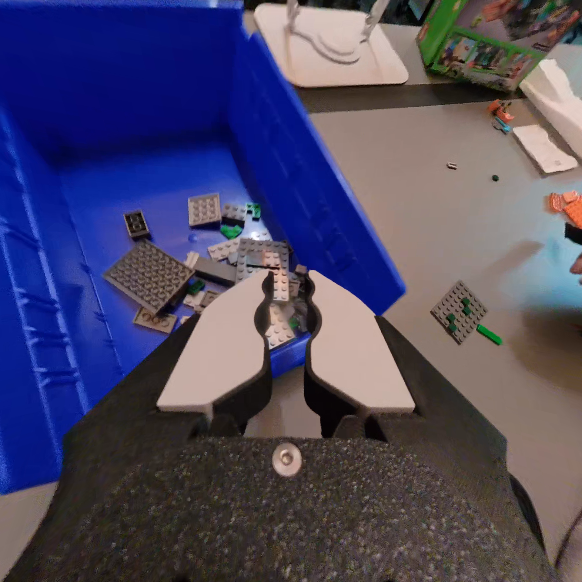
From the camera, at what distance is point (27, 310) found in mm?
135

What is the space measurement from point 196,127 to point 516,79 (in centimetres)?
57.3

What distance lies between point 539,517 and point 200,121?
534 mm

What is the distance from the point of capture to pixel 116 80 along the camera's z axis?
212 millimetres

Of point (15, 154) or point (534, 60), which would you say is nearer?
point (15, 154)

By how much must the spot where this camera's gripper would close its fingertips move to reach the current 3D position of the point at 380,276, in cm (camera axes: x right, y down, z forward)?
(6.4, -0.1, 2.8)

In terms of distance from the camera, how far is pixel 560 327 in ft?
1.03

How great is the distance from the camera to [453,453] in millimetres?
54

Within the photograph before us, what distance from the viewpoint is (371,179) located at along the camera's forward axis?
0.32m

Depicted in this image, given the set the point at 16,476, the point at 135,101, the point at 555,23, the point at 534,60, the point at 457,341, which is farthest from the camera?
the point at 534,60

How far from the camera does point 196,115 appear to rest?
0.27 metres

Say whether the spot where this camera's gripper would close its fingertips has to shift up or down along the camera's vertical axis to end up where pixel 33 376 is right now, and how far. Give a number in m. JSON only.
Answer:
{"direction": "down", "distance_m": 0.052}

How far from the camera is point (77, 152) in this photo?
0.802 ft

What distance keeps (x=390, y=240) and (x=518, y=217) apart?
9.03 inches

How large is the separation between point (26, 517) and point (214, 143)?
35.6 centimetres

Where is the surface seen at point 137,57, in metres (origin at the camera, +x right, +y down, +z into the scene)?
(-0.129, -0.197, 0.206)

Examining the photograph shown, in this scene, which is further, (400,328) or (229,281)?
(400,328)

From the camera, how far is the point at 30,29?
168 mm

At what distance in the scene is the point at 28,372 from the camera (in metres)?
0.12

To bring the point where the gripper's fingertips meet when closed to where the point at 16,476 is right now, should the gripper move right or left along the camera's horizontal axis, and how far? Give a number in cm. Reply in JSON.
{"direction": "left", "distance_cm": 11.0}

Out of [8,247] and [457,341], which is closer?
[8,247]

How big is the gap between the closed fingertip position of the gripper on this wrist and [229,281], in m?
0.10

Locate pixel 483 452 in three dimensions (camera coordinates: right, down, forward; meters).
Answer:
(0.043, 0.036, 0.054)

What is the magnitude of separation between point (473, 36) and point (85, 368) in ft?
2.15

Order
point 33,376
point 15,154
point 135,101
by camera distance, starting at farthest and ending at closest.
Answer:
point 135,101 → point 15,154 → point 33,376

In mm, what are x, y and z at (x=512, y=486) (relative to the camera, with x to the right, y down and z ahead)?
(202, 178, 223)

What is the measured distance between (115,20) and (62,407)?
0.885 ft
